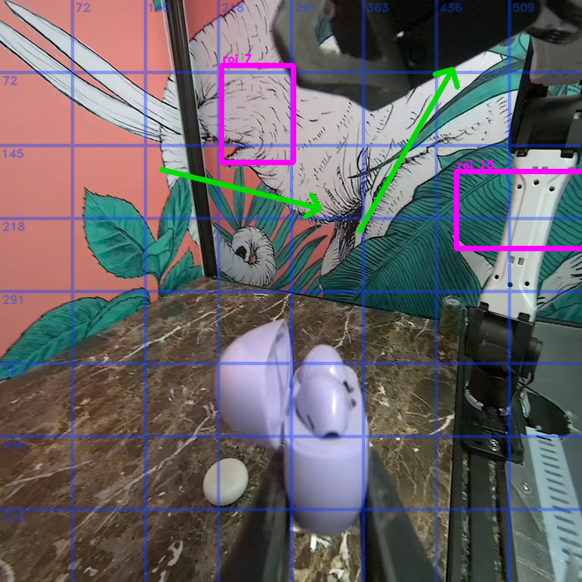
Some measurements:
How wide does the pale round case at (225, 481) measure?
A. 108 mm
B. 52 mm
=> B.
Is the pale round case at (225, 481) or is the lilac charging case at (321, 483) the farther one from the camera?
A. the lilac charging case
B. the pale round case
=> B.
